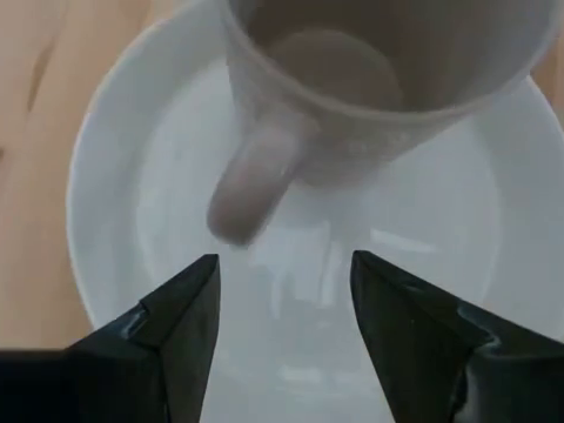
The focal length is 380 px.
(1) How far away does the spot at pixel (259, 347) sit from the point where this was shot? Roughly is fine. Spell it out.
Solution: Eighteen centimetres.
(2) How far away does the spot at pixel (82, 185) sit from the point where this was shot? Roughly is fine. Spell it out.
Solution: Eighteen centimetres.
(3) How far away does the spot at pixel (64, 282) sit from the point where this was shot? Roughly is fine. Spell it out.
Solution: Eighteen centimetres.
(4) How far away does the spot at pixel (333, 260) sit from the point where this was shot? Roughly is fine. Spell it out.
Solution: Nineteen centimetres.
(5) How far away does the spot at pixel (483, 236) sit from the point where this was shot? Roughly is fine. Spell it out.
Solution: Twenty centimetres.
(6) How far away does the spot at pixel (190, 252) sit from the point where this was shot? Roughly is fine. Spell it out.
Solution: Eighteen centimetres.
